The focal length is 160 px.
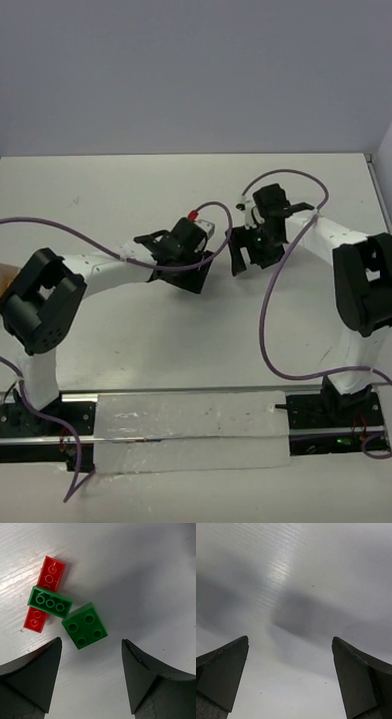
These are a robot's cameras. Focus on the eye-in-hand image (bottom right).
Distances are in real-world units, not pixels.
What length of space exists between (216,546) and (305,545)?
0.084m

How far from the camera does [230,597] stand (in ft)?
0.560

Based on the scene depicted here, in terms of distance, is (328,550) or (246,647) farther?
(246,647)

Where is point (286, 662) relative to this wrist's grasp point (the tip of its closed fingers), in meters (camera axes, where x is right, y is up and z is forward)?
(-0.004, -0.033, 0.049)

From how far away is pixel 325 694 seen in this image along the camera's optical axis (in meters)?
0.210

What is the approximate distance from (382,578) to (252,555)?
0.112 meters

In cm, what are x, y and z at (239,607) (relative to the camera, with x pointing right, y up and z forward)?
(-5.9, 1.4, 17.5)

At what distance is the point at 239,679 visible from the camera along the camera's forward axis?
0.132 meters

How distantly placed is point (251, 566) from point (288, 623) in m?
0.066

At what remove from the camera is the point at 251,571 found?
15.0 cm

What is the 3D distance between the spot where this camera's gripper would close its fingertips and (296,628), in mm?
23

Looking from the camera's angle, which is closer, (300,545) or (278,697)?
(300,545)

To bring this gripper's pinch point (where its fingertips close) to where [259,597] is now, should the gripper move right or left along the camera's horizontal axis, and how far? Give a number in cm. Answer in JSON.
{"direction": "left", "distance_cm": 3.0}

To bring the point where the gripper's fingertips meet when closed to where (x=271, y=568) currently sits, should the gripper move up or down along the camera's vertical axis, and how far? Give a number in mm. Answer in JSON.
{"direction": "up", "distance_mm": 65}

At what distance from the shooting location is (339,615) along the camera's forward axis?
150mm

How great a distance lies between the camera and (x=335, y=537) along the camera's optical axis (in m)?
0.119

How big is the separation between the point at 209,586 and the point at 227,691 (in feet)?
0.376

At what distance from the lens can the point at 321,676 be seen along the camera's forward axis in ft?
0.640

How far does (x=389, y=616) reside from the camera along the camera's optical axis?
0.453 ft

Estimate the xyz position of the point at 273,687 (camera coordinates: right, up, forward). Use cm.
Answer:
(-3.0, -9.6, 23.0)

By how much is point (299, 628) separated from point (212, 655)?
91 mm

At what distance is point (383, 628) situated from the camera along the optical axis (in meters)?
0.145

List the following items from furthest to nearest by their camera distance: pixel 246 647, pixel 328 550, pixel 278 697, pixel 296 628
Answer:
pixel 278 697
pixel 296 628
pixel 246 647
pixel 328 550

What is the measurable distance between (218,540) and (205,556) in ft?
0.074

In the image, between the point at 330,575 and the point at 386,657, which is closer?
the point at 330,575

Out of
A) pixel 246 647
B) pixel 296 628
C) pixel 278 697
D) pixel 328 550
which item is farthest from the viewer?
pixel 278 697

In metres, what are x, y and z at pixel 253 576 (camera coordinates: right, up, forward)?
(-0.038, 0.042, 0.152)
